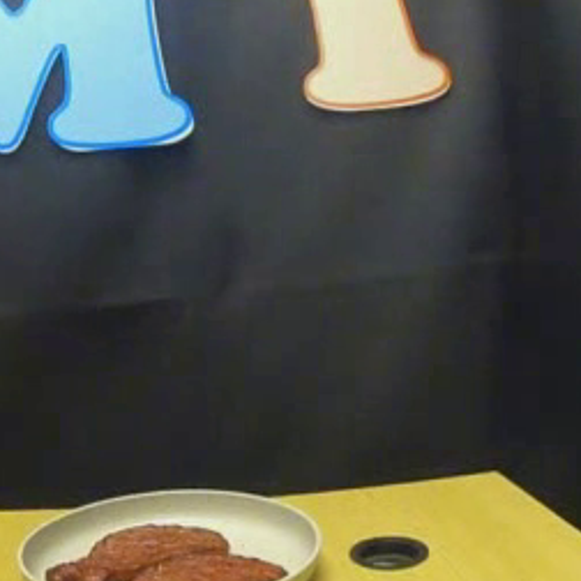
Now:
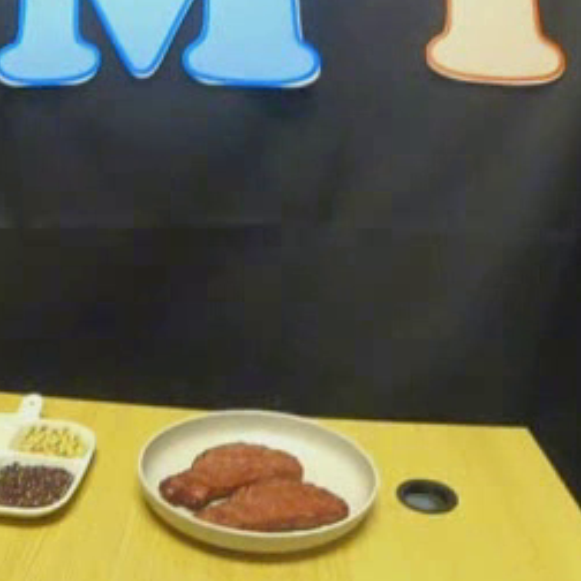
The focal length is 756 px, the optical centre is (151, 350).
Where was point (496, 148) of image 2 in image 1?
[395, 177]
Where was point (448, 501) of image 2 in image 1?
[416, 554]
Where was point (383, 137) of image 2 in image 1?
[272, 186]
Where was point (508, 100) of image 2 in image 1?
[398, 125]
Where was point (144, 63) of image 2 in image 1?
[7, 137]
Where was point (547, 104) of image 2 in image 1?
[440, 124]
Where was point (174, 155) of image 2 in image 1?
[49, 233]
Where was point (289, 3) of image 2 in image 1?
[151, 57]
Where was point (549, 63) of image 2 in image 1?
[434, 79]
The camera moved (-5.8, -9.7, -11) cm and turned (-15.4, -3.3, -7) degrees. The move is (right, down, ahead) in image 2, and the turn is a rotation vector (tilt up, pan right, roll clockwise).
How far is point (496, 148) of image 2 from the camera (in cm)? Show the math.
Match in image 1: (395, 177)
Lens distortion: too large to triangulate
Estimated depth ~ 75.6 cm
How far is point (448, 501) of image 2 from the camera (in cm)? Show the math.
Match in image 1: (416, 554)
Lens distortion: too large to triangulate
Estimated depth ~ 61.5 cm
